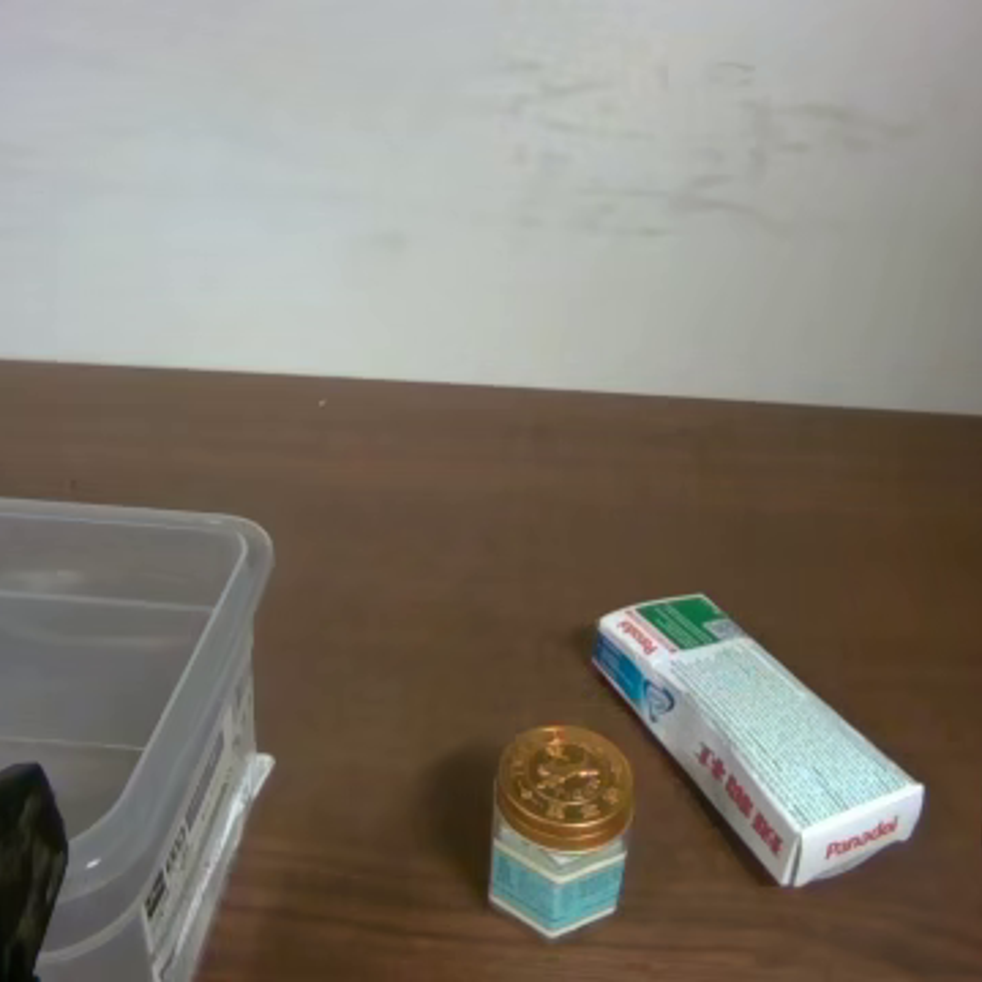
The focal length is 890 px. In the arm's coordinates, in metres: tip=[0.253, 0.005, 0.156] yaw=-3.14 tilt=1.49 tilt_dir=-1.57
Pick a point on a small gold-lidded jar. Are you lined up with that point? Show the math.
Small gold-lidded jar: pixel (563, 781)
Going straight down, the gripper lands: below the picture
Gap right in the picture ≈ 0.027 m
Gap up in the picture ≈ 0.113 m
Picture right, in the arm's axes = (cos(yaw), sin(yaw)) = (cos(-3.14), sin(-3.14)) = (-1.000, -0.002)
Picture up, in the arm's axes = (-sin(yaw), cos(yaw)) = (0.002, -1.000)
Move = gap right * picture right + gap up * picture up = 0.027 * (-1.000, -0.002) + 0.113 * (0.002, -1.000) = (-0.027, -0.113) m
New position = tip + move = (0.253, 0.005) + (-0.027, -0.113) = (0.226, -0.108) m
Length of the move = sqrt((-0.027)^2 + (-0.113)^2) = 0.116 m
Lined up (within 0.02 m)? 0.116 >= 0.02, so no
